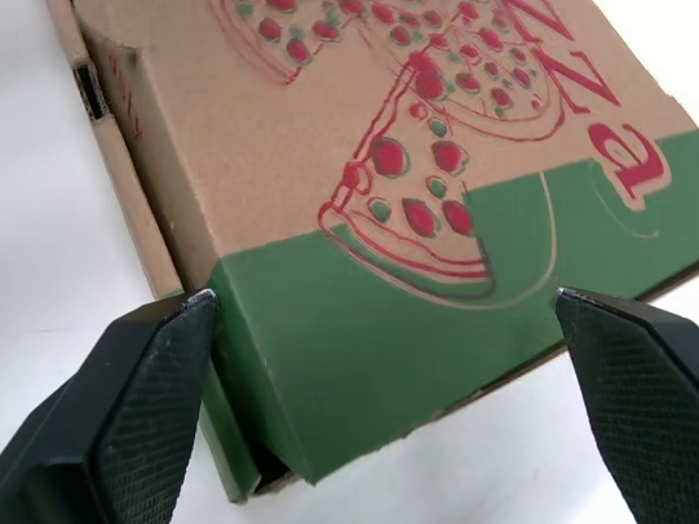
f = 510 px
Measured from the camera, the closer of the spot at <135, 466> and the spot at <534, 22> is the spot at <135, 466>.
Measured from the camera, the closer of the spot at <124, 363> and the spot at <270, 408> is the spot at <124, 363>.
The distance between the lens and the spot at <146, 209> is 122 mm.
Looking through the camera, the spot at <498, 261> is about 130 mm away.
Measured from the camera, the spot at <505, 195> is 142 mm away.
